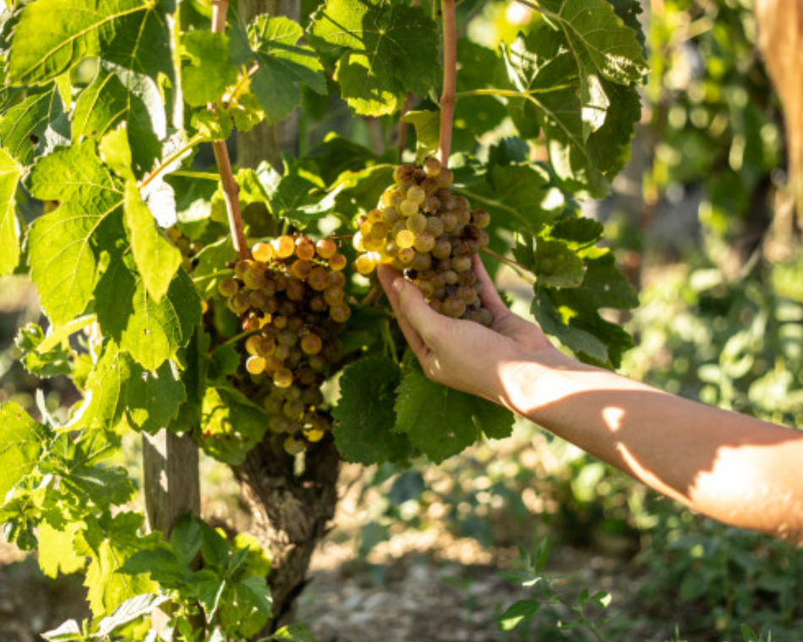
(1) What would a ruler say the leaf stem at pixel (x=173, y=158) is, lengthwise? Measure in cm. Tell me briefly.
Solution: Maybe 6.1 cm.
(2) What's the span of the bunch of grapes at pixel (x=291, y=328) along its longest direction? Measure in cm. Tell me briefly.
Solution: Estimated 17.7 cm.
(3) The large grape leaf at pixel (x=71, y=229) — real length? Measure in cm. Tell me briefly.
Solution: close to 13.5 cm
